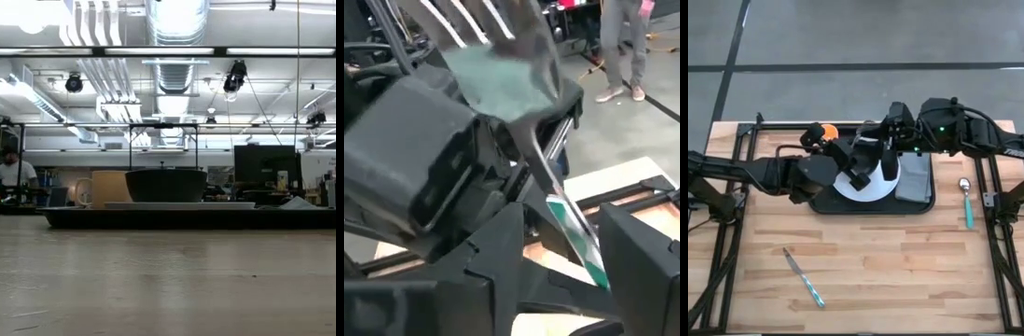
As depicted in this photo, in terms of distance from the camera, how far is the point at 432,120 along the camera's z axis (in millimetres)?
114

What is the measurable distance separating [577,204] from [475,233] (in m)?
0.671

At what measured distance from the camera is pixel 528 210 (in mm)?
155

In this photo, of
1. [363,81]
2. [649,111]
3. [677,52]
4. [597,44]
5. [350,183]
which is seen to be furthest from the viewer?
[597,44]

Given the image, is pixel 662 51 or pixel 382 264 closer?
pixel 382 264

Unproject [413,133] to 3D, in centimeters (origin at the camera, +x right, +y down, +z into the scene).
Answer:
(-3.5, -1.2, 11.1)

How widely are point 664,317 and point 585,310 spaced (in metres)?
0.077

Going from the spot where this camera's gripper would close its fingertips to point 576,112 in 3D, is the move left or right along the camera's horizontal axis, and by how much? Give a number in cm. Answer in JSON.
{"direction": "right", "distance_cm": 2.2}

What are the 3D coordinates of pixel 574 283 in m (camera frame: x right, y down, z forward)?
(0.028, 0.052, 0.134)

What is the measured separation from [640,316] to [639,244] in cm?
1.9

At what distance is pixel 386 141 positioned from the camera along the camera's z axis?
109 mm

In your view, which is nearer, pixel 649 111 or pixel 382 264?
pixel 382 264

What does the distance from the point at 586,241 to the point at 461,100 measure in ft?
0.273

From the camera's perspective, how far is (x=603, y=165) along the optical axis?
7.254 ft

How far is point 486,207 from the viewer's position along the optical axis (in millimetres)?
147

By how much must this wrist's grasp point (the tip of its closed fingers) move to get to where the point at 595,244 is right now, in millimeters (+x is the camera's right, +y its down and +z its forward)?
(19, 18, 33)

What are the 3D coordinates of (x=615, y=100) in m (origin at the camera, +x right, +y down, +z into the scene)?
(1.083, -0.699, 3.090)

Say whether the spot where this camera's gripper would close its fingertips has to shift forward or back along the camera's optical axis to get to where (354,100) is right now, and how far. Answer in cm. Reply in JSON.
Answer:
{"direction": "forward", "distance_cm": 5.4}

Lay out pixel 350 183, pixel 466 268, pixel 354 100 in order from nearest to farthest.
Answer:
pixel 466 268 → pixel 350 183 → pixel 354 100

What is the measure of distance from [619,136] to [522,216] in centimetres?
258.5

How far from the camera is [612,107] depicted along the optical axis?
299.9 cm

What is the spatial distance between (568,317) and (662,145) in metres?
2.091

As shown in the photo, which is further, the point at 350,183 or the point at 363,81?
the point at 363,81

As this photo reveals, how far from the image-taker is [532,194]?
0.155 metres

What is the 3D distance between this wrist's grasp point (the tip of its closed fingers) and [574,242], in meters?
0.039

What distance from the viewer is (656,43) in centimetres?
422.5

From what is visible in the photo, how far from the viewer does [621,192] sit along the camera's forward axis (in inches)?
28.18
